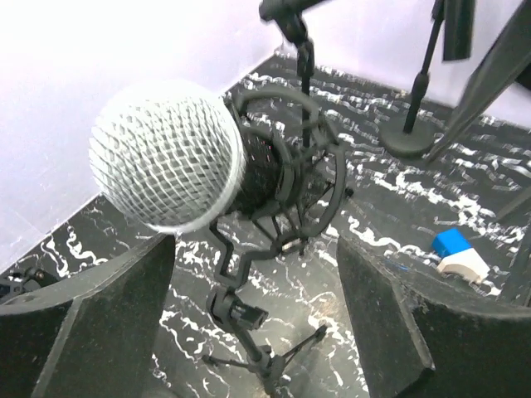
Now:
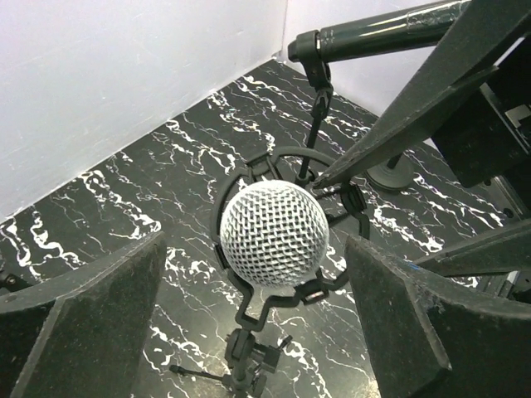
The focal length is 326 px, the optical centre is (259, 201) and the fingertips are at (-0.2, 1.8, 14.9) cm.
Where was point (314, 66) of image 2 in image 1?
[286, 20]
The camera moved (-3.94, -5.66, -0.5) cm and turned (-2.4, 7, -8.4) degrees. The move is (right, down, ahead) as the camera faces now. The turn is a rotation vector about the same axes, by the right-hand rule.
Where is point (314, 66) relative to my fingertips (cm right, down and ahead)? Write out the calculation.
Match in image 1: (286, 20)
Lens distortion: small
Without the rotation = (286, 20) rotated by (2.4, -7, 8.4) degrees = (274, 6)
Disparity in y = 6 - 66 = -60 px
Pixels from centre = 6 - 201 = -195 px
Depth = (focal length * move down - pixels from centre * move ahead) / disparity = (326 * (-5.66) - (-195) * (-0.5)) / (-60) = (-1845.16 - 97.5) / (-60) = -1942.66 / (-60) = 32.4 cm
Right of the camera = (x - centre x) * depth / focal length = (314 - 259) * 32.4 / 326 = 5.5 cm
Down from the camera = (y - centre y) * depth / focal length = (66 - 201) * 32.4 / 326 = -13.4 cm
Offset = (right, down, depth) - fingertips = (5.5, -13.4, 32.4) - (-0.2, 1.8, 14.9) = (5.7, -15.2, 17.5) cm
Between the fingers? no
